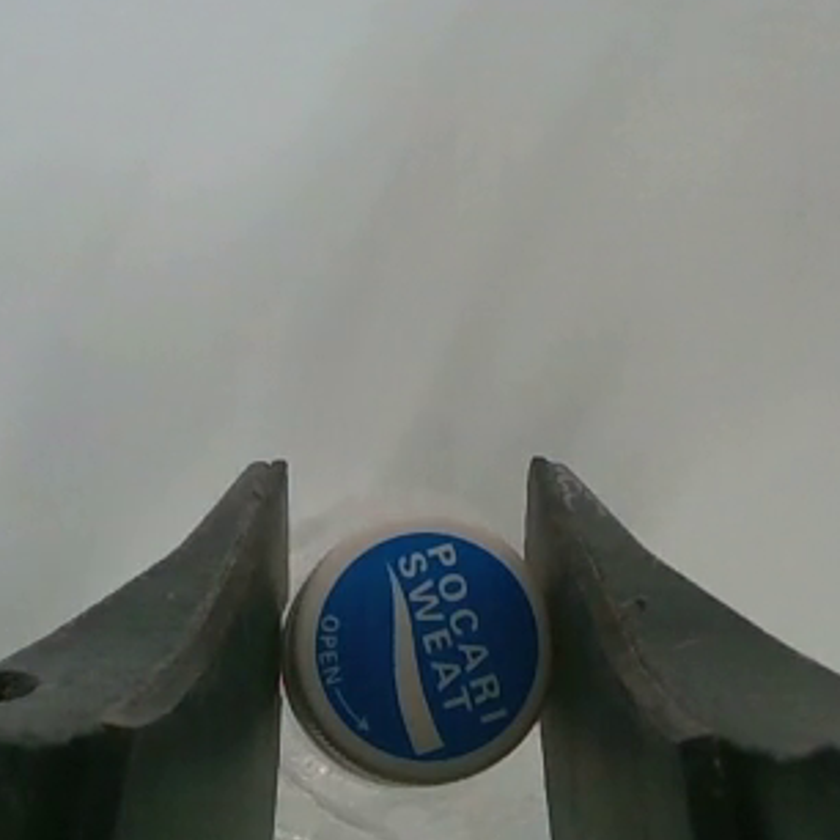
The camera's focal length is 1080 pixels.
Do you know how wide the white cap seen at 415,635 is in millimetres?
28 mm.
